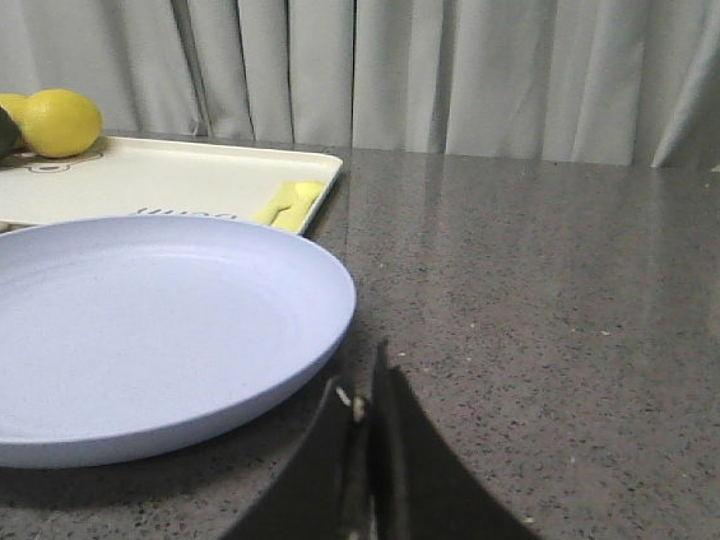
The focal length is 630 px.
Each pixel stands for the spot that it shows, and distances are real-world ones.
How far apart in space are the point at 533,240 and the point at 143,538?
0.355 meters

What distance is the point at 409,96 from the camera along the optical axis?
2.363ft

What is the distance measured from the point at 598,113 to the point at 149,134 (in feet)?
1.727

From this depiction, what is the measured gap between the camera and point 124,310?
0.348 m

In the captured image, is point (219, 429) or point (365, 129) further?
point (365, 129)

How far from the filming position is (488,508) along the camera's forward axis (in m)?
0.073

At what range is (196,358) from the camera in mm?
308

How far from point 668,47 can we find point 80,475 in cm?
68.8

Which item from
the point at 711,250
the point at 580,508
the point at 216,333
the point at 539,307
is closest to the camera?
the point at 580,508

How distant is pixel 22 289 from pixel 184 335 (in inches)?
4.17

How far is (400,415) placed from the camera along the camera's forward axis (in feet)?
0.313

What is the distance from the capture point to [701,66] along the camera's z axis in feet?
2.165

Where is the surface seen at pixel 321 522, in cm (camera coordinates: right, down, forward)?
(-0.4, 2.8, 7.0)

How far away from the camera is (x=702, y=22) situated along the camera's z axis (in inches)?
25.53

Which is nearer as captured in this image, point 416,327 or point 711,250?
point 416,327

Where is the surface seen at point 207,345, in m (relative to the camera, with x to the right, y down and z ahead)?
(-0.077, 0.038, 0.319)

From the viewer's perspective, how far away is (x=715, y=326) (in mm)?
365

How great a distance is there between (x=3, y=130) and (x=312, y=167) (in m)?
0.282

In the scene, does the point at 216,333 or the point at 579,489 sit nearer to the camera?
the point at 579,489

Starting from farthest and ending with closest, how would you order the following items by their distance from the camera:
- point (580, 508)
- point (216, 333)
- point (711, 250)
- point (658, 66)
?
point (658, 66), point (711, 250), point (216, 333), point (580, 508)

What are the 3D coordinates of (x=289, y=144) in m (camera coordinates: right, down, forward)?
(-0.085, -0.152, 0.755)

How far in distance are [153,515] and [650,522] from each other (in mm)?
174

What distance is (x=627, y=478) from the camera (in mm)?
247
